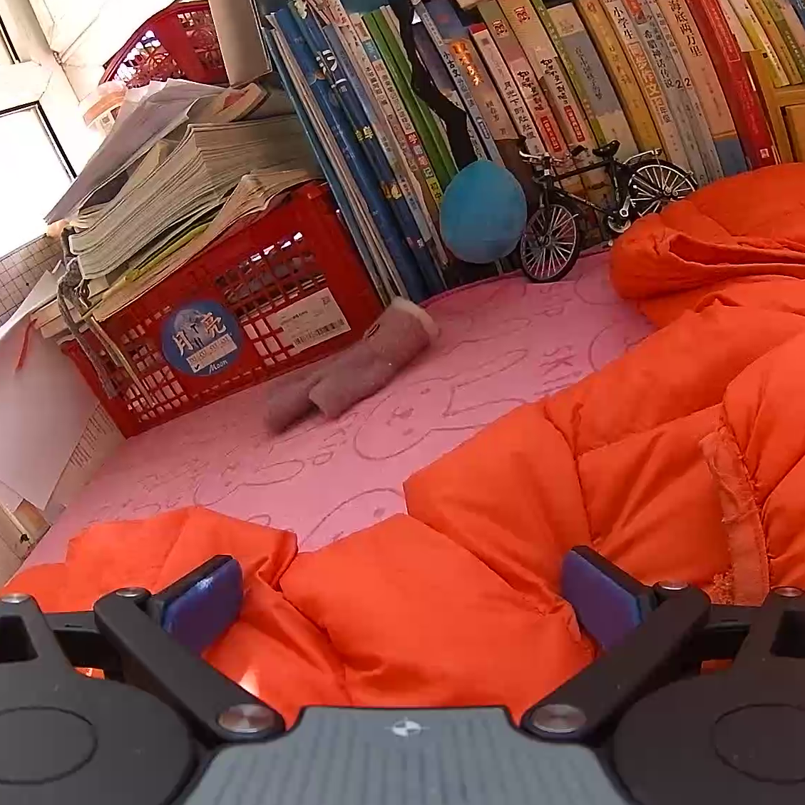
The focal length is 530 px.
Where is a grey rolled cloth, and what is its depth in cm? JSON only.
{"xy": [351, 372], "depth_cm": 34.5}
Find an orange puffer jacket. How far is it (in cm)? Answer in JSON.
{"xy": [764, 429], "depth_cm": 11.8}
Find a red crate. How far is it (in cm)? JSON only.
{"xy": [237, 315], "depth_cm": 46.1}
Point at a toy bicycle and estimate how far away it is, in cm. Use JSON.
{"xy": [604, 204], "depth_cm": 37.4}
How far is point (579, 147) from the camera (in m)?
0.362
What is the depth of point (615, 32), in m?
0.309
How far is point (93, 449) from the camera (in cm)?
53.6
